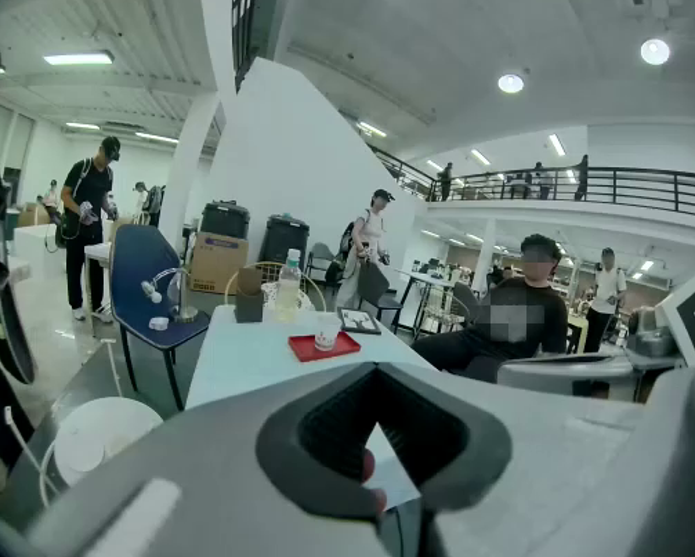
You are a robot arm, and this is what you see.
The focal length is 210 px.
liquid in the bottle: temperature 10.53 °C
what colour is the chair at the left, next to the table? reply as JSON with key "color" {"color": "blue"}
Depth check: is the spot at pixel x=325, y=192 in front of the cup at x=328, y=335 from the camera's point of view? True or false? false
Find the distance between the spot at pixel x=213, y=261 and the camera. 2.27 metres
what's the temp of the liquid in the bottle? 10.53 °C
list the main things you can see table, bottle, cup, tray, chairs, cardboard box, people, railing, ceiling lights
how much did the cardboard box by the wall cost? can't tell from the photo
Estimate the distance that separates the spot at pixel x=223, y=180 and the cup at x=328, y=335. 3.17 metres
